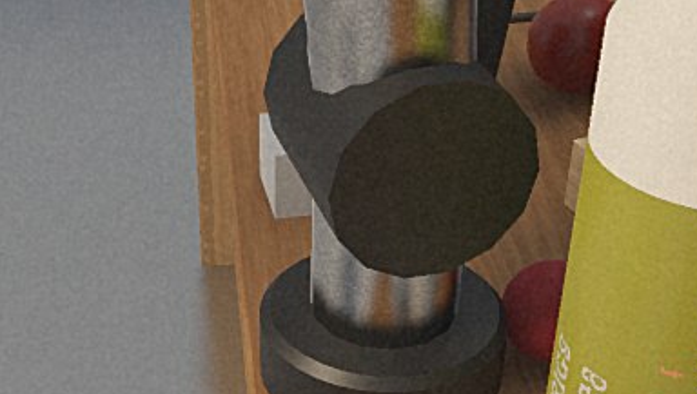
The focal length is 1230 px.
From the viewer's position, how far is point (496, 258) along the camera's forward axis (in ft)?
1.937

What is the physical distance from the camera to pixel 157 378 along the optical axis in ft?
5.148

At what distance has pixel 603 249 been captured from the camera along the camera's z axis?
369mm

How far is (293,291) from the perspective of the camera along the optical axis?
19.75 inches

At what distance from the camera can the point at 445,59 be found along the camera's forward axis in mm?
415

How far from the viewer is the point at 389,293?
18.00 inches

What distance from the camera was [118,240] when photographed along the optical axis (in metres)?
1.847

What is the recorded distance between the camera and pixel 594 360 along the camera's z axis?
15.17 inches
